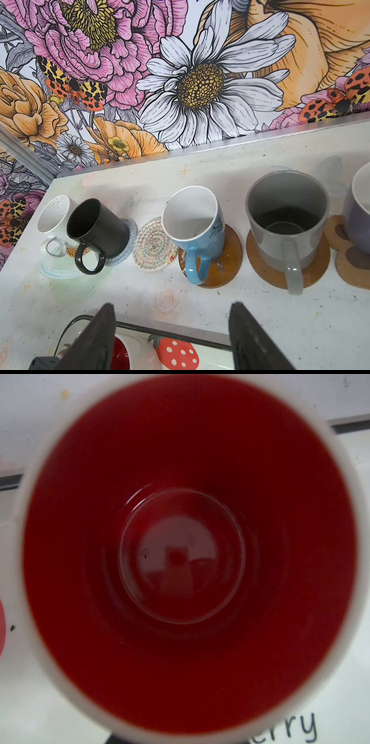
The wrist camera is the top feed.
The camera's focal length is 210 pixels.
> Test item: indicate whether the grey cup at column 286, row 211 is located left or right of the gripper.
right
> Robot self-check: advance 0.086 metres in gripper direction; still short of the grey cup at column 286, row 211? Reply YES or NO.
YES
